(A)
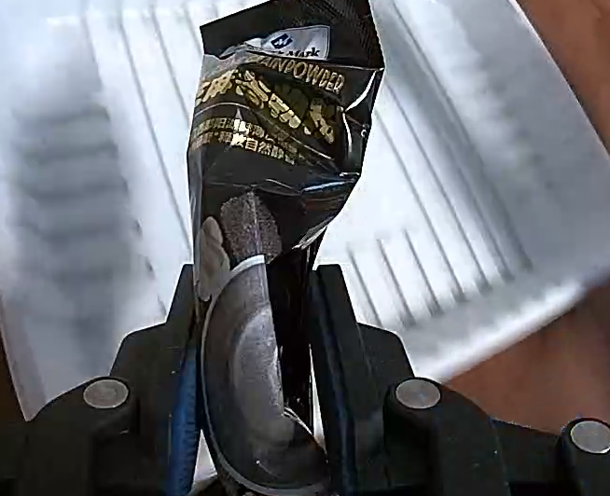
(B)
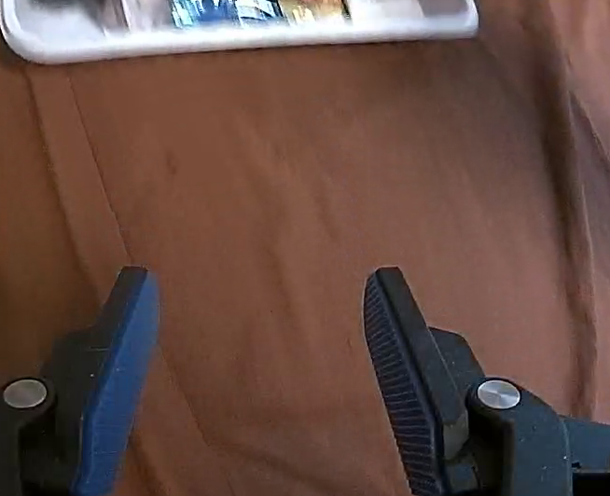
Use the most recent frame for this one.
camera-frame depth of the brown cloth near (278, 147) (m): 0.268
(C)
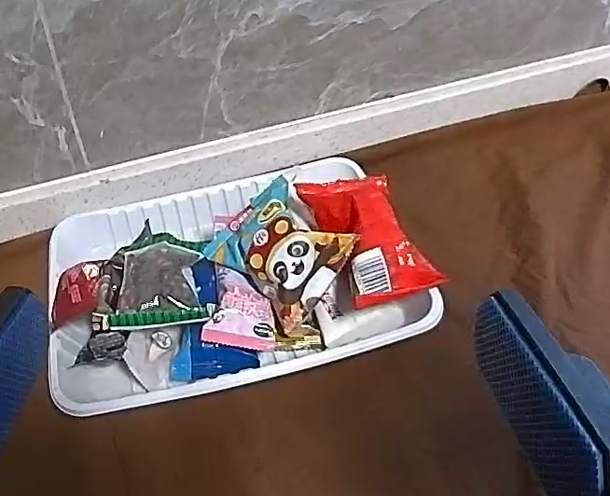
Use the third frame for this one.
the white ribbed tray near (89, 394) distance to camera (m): 0.352
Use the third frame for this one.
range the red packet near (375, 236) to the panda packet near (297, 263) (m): 0.057
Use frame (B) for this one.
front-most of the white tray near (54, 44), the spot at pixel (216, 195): white tray near (54, 44)
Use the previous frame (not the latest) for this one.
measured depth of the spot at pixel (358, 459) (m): 0.222
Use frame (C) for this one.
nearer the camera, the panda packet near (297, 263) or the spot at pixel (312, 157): panda packet near (297, 263)
